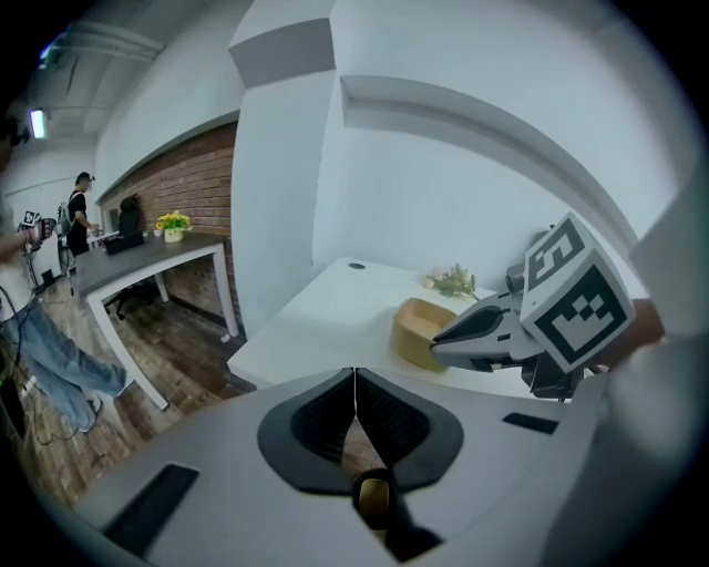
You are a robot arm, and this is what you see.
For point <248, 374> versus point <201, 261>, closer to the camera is point <248, 374>.
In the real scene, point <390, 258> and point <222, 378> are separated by 120.9cm, point to point.
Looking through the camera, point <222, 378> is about 80.2cm away.
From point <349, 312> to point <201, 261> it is 133.0cm.
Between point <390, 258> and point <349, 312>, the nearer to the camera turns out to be point <349, 312>.
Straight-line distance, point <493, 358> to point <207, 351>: 148.9cm.
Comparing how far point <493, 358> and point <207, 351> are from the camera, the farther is point <207, 351>.
